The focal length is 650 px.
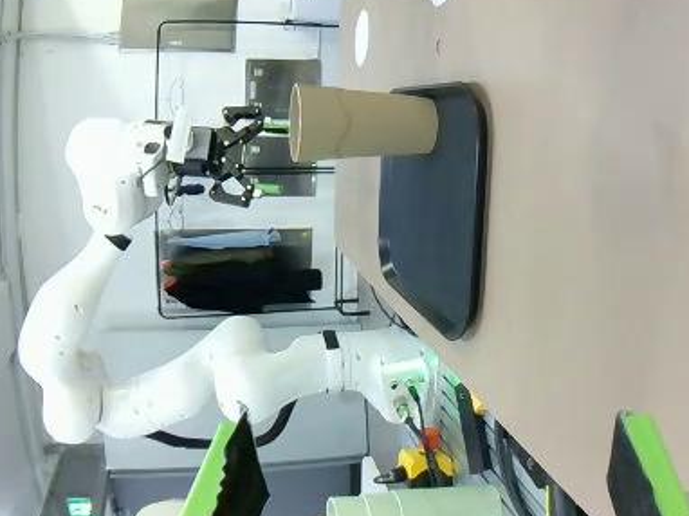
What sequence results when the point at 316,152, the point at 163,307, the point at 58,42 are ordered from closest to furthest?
the point at 316,152, the point at 58,42, the point at 163,307

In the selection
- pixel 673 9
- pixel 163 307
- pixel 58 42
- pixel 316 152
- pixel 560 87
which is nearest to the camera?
pixel 673 9

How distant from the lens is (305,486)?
5016 millimetres

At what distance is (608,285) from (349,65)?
0.880 m

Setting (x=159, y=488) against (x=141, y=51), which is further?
(x=159, y=488)

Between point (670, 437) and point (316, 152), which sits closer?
point (670, 437)

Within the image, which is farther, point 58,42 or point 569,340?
point 58,42

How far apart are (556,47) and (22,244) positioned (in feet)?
14.802

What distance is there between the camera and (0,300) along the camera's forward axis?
392.8 centimetres

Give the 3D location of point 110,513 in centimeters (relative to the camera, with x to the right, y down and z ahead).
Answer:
(-184.3, 194.9, 459.5)

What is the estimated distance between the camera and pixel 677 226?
338mm

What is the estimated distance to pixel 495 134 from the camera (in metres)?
0.577

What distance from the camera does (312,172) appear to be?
455.4 centimetres

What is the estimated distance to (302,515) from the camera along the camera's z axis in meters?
5.067

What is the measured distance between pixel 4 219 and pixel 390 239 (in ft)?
12.547

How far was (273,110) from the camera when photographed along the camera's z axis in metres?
4.424

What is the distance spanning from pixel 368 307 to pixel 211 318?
1139 millimetres

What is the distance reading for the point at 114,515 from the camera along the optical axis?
15.185 ft

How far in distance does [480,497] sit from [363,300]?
382.7 centimetres

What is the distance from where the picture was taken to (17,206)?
4.176 meters

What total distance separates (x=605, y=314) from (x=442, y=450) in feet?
2.542

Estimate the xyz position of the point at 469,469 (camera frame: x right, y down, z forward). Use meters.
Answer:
(0.192, 0.335, 0.982)

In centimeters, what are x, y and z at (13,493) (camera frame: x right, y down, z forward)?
(-228.1, 157.3, 386.6)
